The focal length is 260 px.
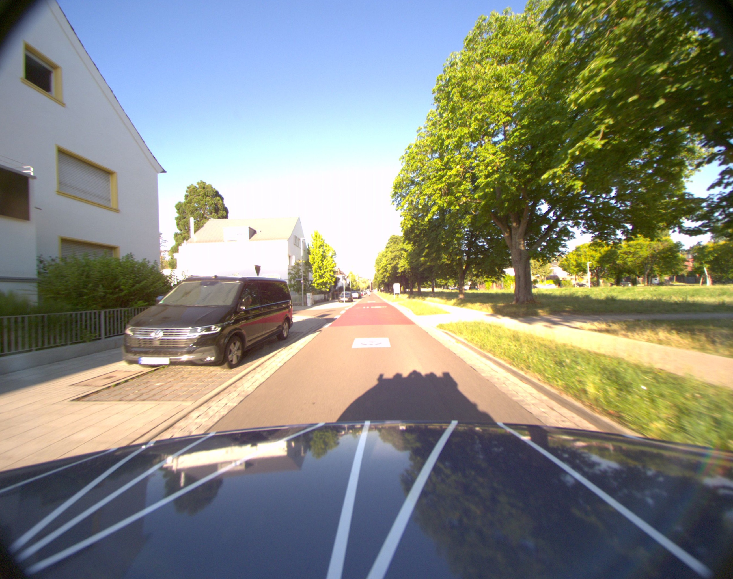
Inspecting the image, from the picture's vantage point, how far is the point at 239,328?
5.43 meters

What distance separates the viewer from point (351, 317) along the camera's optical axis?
1504 centimetres

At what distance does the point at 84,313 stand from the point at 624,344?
13.6m

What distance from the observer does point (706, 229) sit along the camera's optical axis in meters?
7.41

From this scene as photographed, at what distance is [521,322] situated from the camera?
1159cm

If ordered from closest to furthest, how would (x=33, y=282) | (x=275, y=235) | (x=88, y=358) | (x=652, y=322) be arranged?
(x=88, y=358)
(x=33, y=282)
(x=652, y=322)
(x=275, y=235)

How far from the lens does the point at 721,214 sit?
22.7ft

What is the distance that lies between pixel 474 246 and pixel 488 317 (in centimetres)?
1198

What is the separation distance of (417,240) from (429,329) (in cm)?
1665

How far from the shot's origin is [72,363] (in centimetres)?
594

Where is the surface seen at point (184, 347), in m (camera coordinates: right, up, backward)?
(-3.16, -0.94, -4.44)

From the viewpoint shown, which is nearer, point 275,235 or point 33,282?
point 33,282

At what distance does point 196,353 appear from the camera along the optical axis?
4.49 meters

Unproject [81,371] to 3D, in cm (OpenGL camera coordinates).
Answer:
(-609, -169, -548)

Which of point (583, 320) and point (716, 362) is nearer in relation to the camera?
point (716, 362)

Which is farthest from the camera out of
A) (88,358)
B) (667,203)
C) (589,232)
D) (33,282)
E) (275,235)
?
(275,235)

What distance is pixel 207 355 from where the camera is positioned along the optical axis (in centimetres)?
457

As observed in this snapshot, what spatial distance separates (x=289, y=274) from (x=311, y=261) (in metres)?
6.60

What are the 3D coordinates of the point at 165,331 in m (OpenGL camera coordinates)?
(-3.54, -0.69, -4.51)

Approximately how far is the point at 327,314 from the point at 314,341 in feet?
32.1

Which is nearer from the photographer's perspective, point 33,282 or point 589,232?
point 33,282

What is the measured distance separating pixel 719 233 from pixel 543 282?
269 ft

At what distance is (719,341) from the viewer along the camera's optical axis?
19.5 ft
